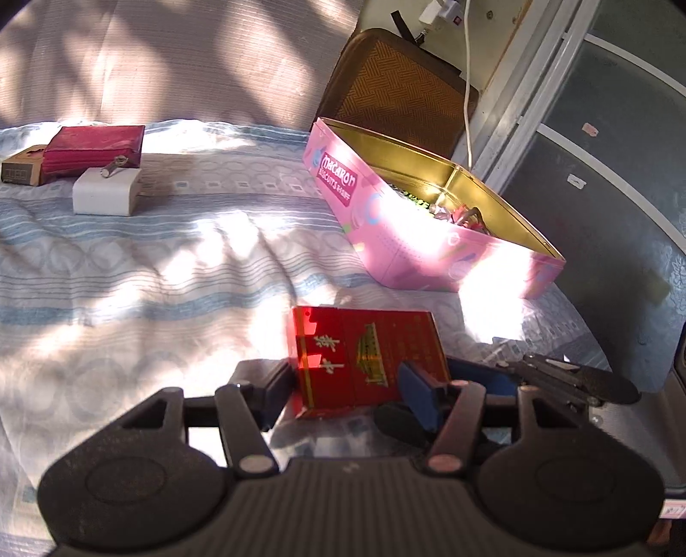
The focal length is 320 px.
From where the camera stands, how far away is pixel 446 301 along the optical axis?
0.947 feet

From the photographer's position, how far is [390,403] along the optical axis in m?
0.140

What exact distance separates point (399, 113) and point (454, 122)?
0.511 feet

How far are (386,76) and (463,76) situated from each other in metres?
0.224

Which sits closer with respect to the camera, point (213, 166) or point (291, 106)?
point (213, 166)

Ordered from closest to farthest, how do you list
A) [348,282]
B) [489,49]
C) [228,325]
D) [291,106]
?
[228,325] < [348,282] < [291,106] < [489,49]

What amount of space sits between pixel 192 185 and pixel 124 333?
0.191 m

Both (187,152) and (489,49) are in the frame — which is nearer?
(187,152)

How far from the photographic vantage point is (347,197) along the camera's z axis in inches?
12.41

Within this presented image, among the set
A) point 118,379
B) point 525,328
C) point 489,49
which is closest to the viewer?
point 118,379

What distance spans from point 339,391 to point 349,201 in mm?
220

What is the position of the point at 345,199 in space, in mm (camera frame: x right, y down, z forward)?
(-5, -98, 318)

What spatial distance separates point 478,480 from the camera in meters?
0.052

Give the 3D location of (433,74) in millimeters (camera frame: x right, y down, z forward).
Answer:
(156, -414, 481)

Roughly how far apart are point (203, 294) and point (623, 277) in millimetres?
650

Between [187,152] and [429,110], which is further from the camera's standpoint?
[429,110]

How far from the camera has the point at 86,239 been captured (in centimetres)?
16.7

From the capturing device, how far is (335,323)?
0.506 feet

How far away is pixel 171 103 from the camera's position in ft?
1.123

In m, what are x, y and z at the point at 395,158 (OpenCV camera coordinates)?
(0.079, -0.239, 0.520)

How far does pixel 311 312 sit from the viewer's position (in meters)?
0.153

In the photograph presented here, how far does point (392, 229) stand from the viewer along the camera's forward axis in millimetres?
250

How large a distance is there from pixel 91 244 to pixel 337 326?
0.181 meters
